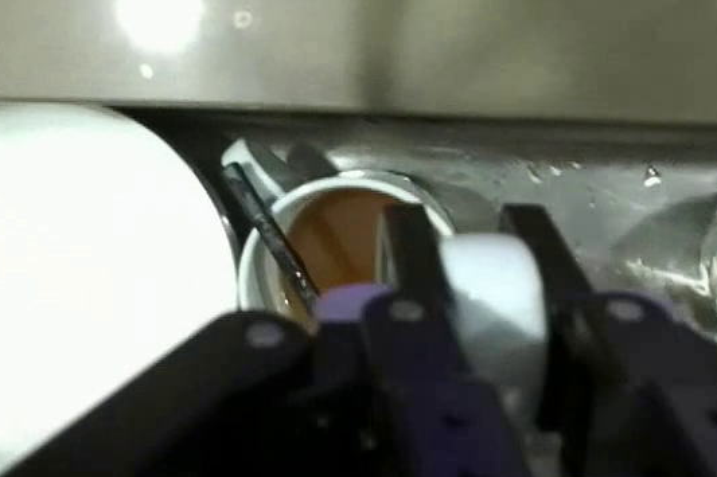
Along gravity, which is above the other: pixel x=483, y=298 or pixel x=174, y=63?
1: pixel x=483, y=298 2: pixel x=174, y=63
1
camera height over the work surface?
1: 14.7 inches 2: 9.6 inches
2
